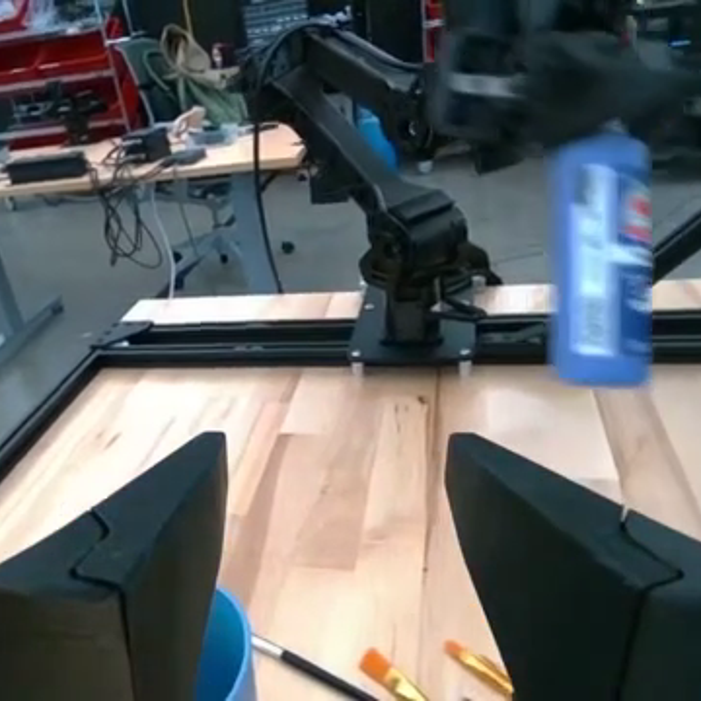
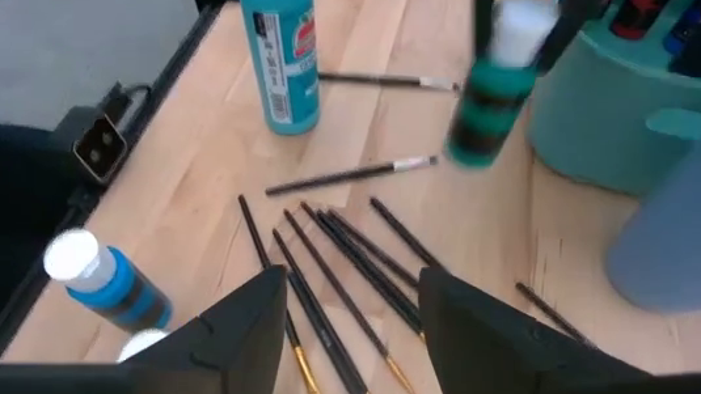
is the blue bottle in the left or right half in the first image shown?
right
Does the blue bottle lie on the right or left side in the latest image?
left
